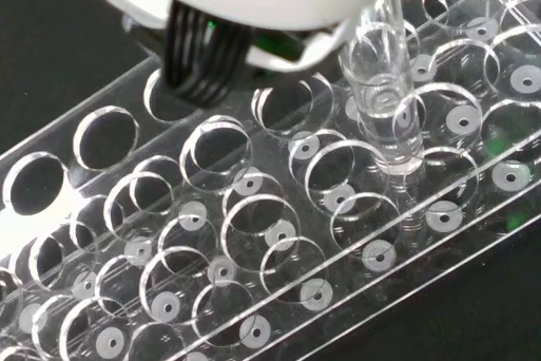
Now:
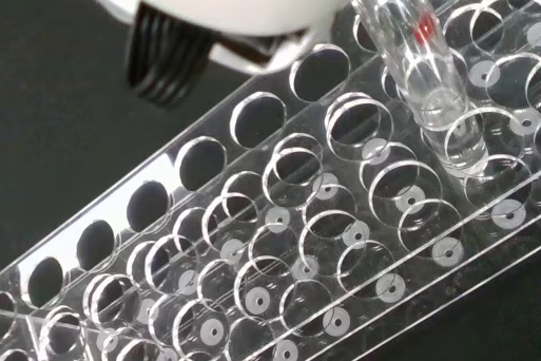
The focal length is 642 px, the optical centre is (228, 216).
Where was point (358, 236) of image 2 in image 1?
[281, 237]
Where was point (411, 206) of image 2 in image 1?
[342, 203]
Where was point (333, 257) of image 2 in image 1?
[256, 256]
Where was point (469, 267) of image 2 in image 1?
[402, 273]
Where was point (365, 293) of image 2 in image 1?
[290, 298]
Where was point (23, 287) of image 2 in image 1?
out of view
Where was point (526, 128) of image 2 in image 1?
[463, 127]
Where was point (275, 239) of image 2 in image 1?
[189, 237]
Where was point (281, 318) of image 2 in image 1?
[193, 323]
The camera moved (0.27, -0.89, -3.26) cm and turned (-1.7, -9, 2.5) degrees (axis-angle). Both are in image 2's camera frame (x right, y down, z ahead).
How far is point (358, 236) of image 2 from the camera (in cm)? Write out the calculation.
Match in image 1: (281, 237)
Lens distortion: small
With the camera's turn undone = (281, 237) rotated by (1.7, 9, -2.5) degrees = (385, 214)
Disparity in x = 385 − 358 = 27 px
Pixels from centre = 385 − 228 = 157 px
Depth = (focal length × move right − pixels from centre × move ahead) ÷ disparity = (642 × 0.27 − 157 × (-3.26)) ÷ 27 = (173.34 − (-511.82)) ÷ 27 = 685.16 ÷ 27 = 25.4 cm
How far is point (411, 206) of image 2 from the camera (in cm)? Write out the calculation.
Match in image 1: (342, 203)
Lens distortion: small
With the camera's turn undone = (342, 203) rotated by (1.7, 9, -2.5) degrees = (449, 176)
Disparity in x = 449 − 411 = 38 px
Pixels from centre = 449 − 228 = 221 px
Depth = (focal length × move right − pixels from centre × move ahead) ÷ disparity = (642 × 0.27 − 221 × (-3.26)) ÷ 38 = (173.34 − (-720.46)) ÷ 38 = 893.8 ÷ 38 = 23.5 cm
